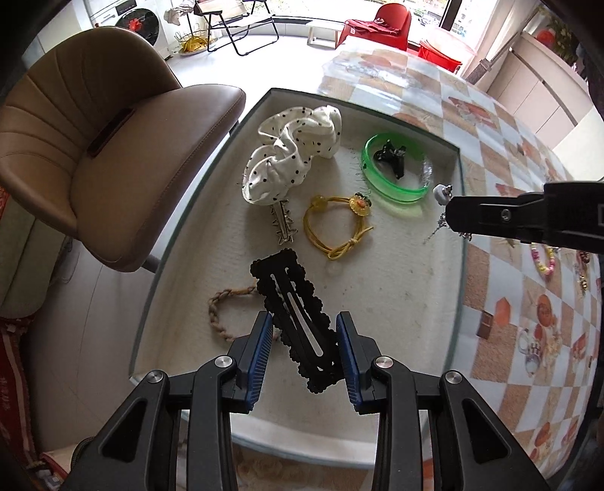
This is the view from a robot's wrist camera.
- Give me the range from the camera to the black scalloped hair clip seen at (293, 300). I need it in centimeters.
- Roughly 12.6 cm
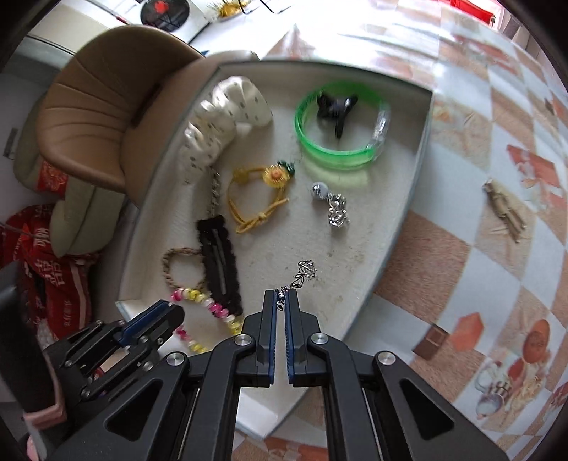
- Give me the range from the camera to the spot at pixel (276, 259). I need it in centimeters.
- Roughly 15.9 cm
